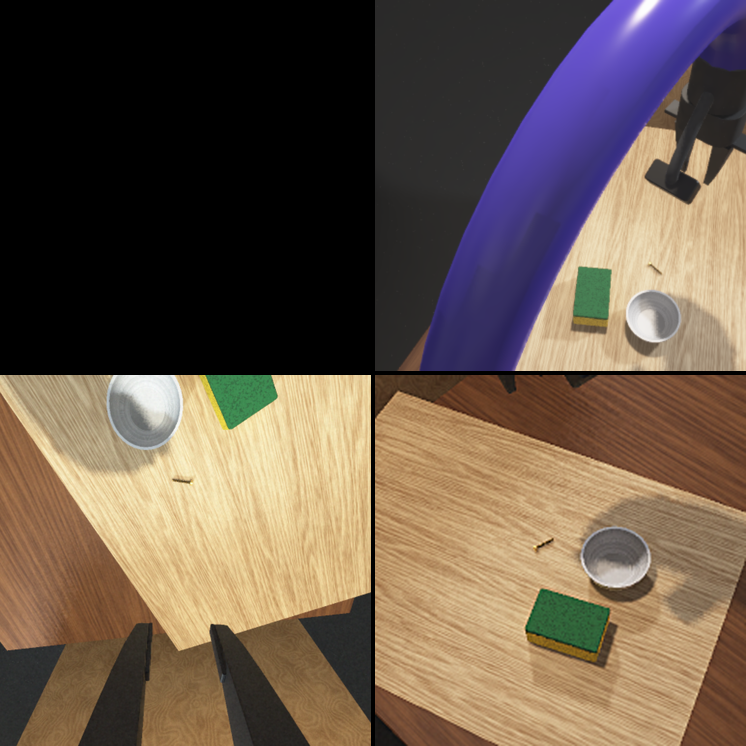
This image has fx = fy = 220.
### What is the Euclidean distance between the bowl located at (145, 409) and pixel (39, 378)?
5.2 in

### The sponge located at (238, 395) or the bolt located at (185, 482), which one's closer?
The sponge

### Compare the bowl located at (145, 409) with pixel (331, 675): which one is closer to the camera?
The bowl located at (145, 409)

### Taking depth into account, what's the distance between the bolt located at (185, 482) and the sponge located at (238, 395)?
4.5 in

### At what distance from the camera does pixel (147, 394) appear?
10.7 in

